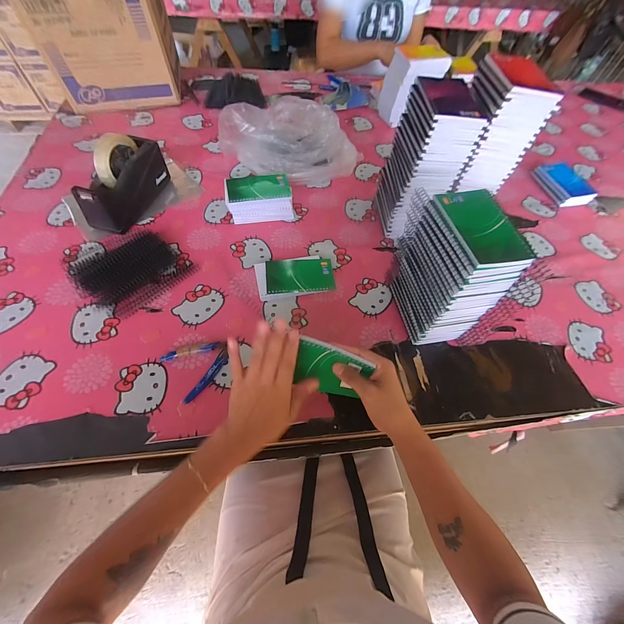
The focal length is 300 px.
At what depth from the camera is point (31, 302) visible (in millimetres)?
522

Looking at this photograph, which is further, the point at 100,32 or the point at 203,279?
the point at 100,32

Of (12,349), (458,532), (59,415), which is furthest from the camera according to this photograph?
(12,349)

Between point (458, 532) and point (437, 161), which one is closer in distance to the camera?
point (458, 532)

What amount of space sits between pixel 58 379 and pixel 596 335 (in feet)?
3.061

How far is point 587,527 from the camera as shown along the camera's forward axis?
1.212 metres

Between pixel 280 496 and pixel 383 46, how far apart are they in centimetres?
128.7

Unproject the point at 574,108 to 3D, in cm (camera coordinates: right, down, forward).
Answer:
(99.4, -77.0, 112.3)

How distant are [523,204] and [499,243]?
525mm

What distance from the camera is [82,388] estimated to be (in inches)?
17.53

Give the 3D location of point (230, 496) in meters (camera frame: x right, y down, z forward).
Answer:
(-0.150, 0.339, 0.546)

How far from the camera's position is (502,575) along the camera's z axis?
338 mm

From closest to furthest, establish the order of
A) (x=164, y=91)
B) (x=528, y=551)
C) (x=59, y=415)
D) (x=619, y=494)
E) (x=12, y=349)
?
(x=59, y=415) → (x=12, y=349) → (x=164, y=91) → (x=528, y=551) → (x=619, y=494)

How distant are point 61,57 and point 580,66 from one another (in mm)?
2732

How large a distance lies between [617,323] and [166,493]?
829 millimetres

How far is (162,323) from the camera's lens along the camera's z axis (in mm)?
512

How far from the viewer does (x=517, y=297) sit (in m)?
0.393

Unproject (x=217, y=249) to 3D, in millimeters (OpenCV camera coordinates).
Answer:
(-194, -130, 610)

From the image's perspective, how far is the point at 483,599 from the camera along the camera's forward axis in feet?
1.121

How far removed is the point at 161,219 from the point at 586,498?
1.919 metres

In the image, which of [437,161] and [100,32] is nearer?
[437,161]

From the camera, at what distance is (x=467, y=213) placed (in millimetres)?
404

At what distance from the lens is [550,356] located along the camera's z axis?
53.3 centimetres
